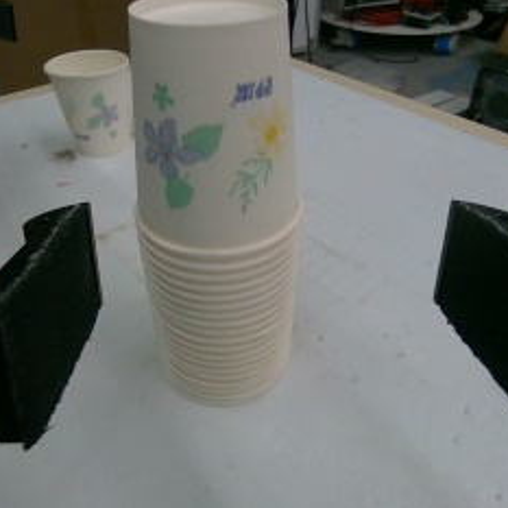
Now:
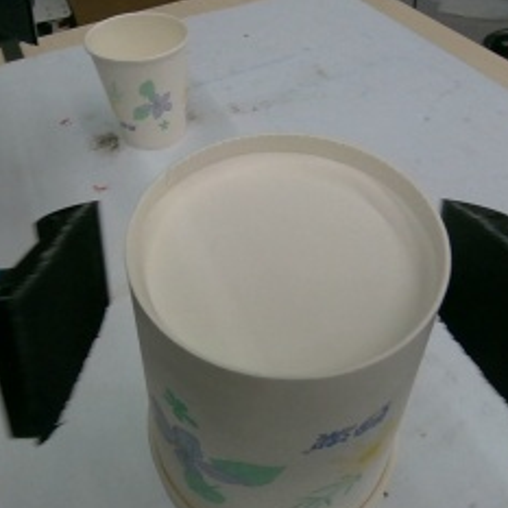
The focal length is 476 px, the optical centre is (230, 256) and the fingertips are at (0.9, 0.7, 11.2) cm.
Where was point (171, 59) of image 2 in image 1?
[117, 76]
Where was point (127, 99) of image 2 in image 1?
[82, 110]
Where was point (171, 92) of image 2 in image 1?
[117, 104]
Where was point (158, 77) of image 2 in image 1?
[107, 90]
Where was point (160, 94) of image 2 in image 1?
[109, 106]
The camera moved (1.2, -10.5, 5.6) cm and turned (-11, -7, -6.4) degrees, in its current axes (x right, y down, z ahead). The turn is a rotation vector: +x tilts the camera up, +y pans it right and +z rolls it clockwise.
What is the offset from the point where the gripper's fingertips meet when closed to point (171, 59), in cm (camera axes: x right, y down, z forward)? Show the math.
In image 1: (117, 76)
Lens distortion: small
Without the rotation = (117, 76) rotated by (11, 7, 6.4) degrees = (196, -43)
Disparity in y = -43 − 59 = -102 px
Pixels from centre = -43 − 256 = -299 px
Depth = (focal length × move down − pixels from centre × move ahead) ÷ disparity = (476 × (-10.5) − (-299) × 5.6) ÷ (-102) = (-4998 − (-1674.4)) ÷ (-102) = -3323.6 ÷ (-102) = 32.6 cm
Right of the camera = (x − centre x) × depth ÷ focal length = (171 − 230) × 32.6 ÷ 476 = -4.0 cm
Down from the camera = (y − centre y) × depth ÷ focal length = (59 − 256) × 32.6 ÷ 476 = -13.5 cm
From the fingertips = (right, down, depth) − fingertips = (-4.0, -13.5, 32.6) − (0.9, 0.7, 11.2) = (-4.9, -14.2, 21.4) cm
Is that point where the fingertips would close? no
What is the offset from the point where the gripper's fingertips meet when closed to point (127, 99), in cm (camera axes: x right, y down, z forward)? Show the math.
In image 1: (82, 110)
Lens distortion: small
Without the rotation = (82, 110) rotated by (11, 7, 6.4) degrees = (157, -5)
Disparity in y = -5 − 99 = -104 px
Pixels from centre = -5 − 256 = -261 px
Depth = (focal length × move down − pixels from centre × move ahead) ÷ disparity = (476 × (-10.5) − (-261) × 5.6) ÷ (-104) = (-4998 − (-1461.6)) ÷ (-104) = -3536.4 ÷ (-104) = 34.0 cm
Right of the camera = (x − centre x) × depth ÷ focal length = (127 − 230) × 34.0 ÷ 476 = -7.4 cm
Down from the camera = (y − centre y) × depth ÷ focal length = (99 − 256) × 34.0 ÷ 476 = -11.2 cm
From the fingertips = (right, down, depth) − fingertips = (-7.4, -11.2, 34.0) − (0.9, 0.7, 11.2) = (-8.3, -11.9, 22.8) cm
Is that point where the fingertips would close? no
